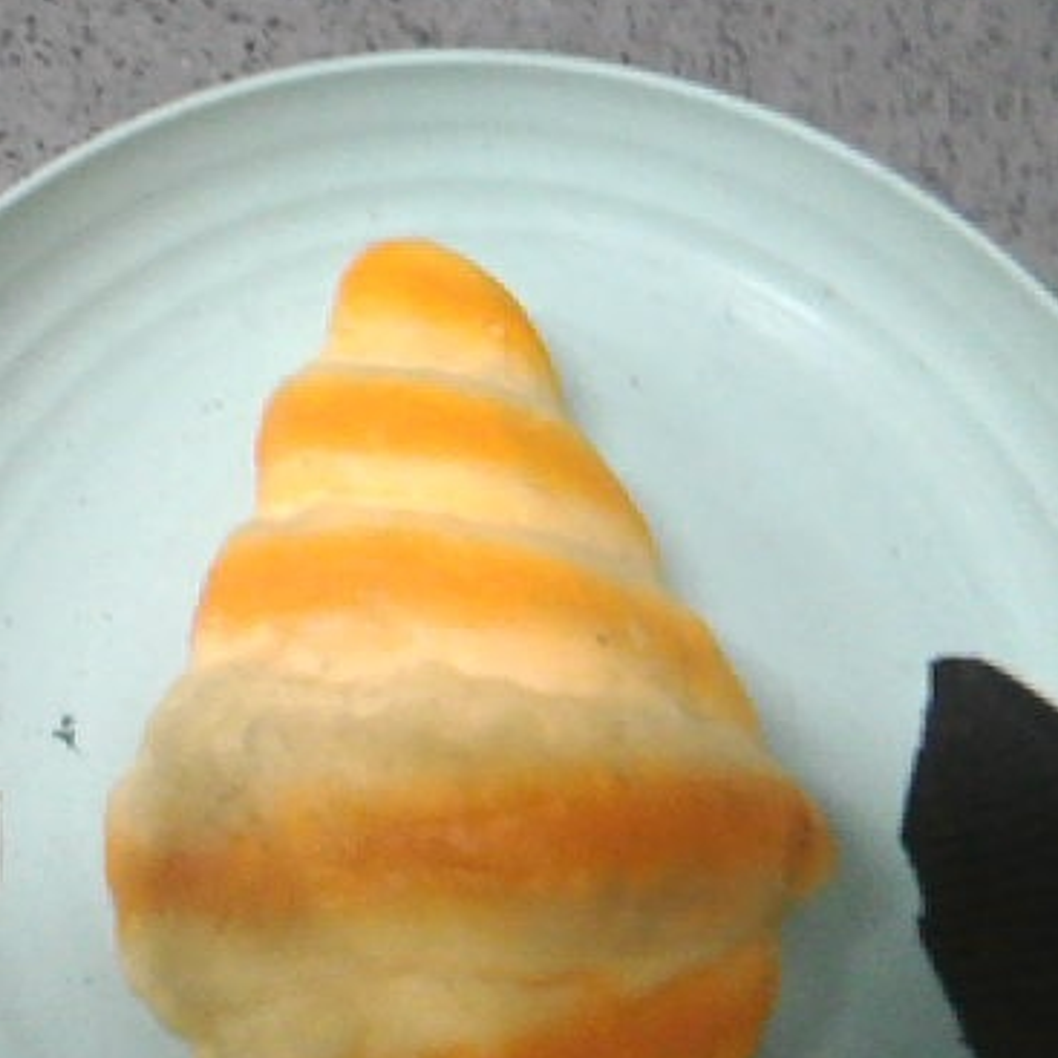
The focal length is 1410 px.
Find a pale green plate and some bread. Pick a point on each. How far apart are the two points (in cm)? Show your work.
Pale green plate: pixel (892, 465), depth ≈ 22.2 cm
Bread: pixel (462, 840), depth ≈ 14.6 cm
Gap in the image plane ≈ 7.5 cm
Depth gap = 22.2 - 14.6 = 7.6 cm
Straight-line distance = sqrt(gap in the image plane^2 + depth gap^2) = sqrt(7.5^2 + 7.6^2) = 10.7 cm
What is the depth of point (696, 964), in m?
0.156
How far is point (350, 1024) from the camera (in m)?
0.151
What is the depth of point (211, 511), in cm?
20.7
